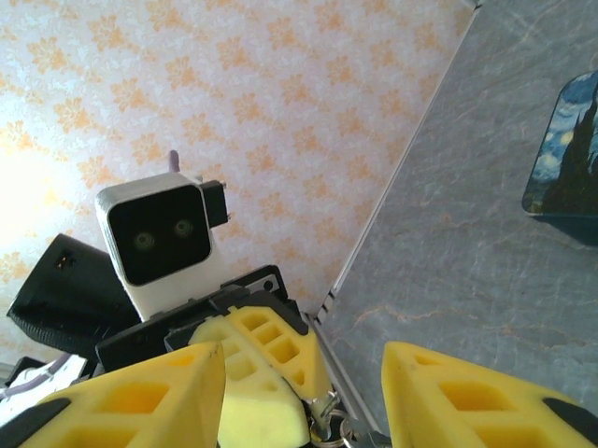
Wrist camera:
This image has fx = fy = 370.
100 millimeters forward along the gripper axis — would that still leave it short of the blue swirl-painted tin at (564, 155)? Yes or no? Yes
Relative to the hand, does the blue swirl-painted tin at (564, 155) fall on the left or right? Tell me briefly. right
